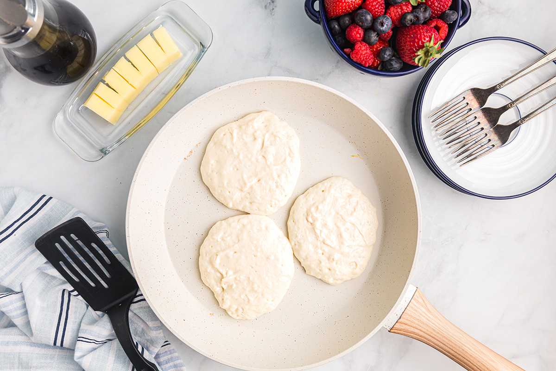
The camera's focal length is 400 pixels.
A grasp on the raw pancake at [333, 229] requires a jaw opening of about 92 mm.
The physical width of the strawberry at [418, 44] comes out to 43 mm.
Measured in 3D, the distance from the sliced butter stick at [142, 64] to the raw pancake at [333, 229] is 257 mm.
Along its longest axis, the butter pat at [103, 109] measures 36 mm.
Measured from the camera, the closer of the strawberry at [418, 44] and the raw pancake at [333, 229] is the strawberry.
